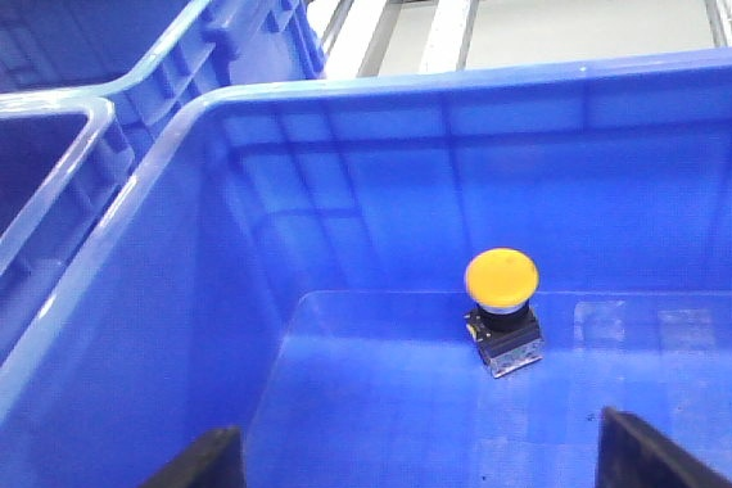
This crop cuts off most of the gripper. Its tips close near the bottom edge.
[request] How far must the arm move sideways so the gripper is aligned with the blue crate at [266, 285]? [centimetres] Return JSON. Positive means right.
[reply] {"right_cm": -9.0}
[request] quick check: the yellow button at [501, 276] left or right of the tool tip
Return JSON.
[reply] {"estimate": "right"}
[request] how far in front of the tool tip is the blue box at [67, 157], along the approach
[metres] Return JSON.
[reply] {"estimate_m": 0.224}
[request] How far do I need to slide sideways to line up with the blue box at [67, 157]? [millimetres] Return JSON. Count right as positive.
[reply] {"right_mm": -171}
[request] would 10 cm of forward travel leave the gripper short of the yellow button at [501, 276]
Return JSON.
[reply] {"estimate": true}
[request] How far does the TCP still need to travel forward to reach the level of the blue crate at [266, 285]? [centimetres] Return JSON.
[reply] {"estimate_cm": 27.1}
